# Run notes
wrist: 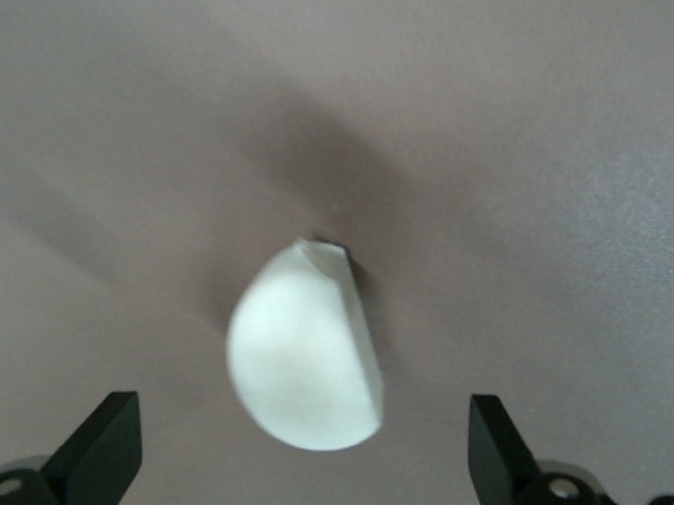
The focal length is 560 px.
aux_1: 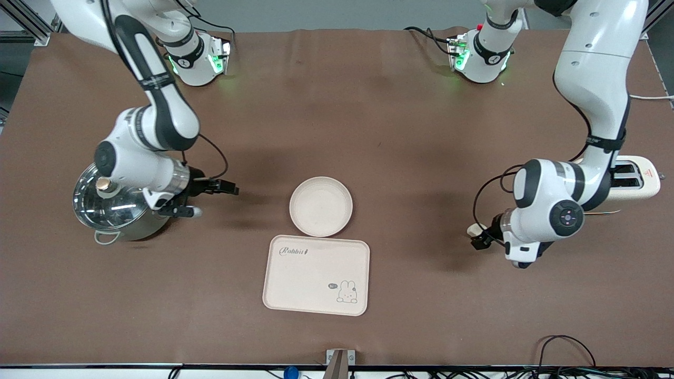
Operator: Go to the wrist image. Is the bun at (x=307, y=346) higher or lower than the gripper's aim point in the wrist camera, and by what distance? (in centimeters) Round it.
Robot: 2 centimetres up.
